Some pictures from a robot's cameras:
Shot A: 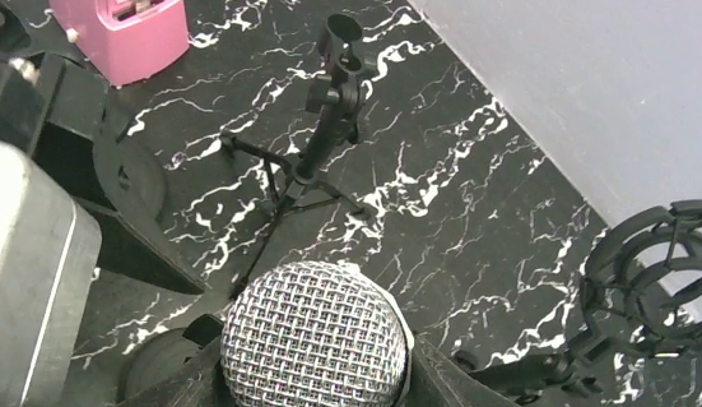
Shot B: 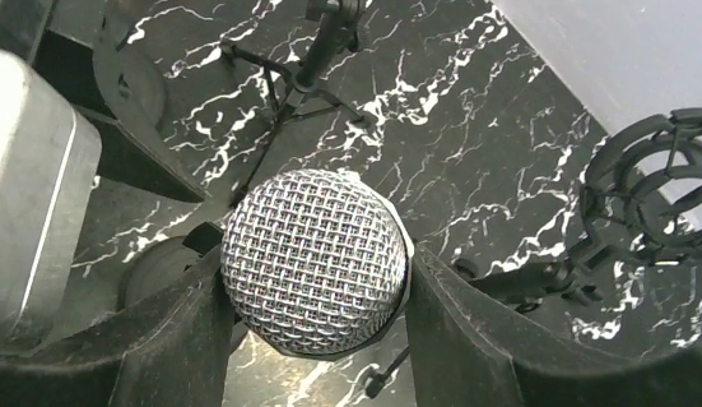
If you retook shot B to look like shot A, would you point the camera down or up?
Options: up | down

up

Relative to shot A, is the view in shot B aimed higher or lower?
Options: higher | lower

lower

